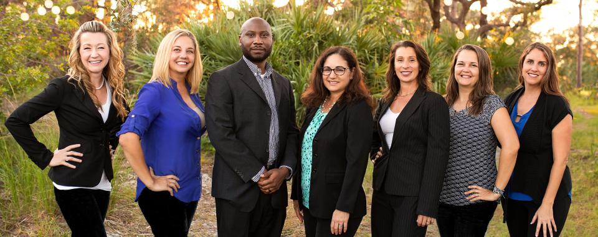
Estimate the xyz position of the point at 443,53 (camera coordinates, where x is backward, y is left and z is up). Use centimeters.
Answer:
(-1198, -340, 153)

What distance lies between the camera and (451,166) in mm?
3570

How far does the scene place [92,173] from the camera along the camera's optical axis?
3410mm

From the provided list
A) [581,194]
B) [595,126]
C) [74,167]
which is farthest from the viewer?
[595,126]

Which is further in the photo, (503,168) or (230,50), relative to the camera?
(230,50)

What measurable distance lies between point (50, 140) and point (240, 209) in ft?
11.3

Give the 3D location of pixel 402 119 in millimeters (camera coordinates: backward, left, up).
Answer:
(-3424, -697, -6)

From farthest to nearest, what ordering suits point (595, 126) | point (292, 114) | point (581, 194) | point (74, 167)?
point (595, 126) > point (581, 194) > point (292, 114) > point (74, 167)

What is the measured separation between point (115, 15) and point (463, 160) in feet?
10.9

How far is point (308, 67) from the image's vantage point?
9.50 metres

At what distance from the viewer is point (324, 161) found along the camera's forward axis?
11.4ft

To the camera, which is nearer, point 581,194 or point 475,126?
point 475,126

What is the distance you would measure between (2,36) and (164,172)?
164 inches

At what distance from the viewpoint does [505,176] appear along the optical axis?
3.45m

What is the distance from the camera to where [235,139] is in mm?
3436

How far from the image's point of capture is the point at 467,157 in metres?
3.50

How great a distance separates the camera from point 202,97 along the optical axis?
9.66 meters

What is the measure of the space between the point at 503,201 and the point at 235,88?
2095 millimetres

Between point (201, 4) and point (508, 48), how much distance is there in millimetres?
15596

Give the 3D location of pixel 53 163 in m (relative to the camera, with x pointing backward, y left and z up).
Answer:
(-3.34, 1.61, -0.29)

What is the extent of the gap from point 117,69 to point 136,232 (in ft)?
8.81

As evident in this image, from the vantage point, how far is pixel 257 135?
11.6ft
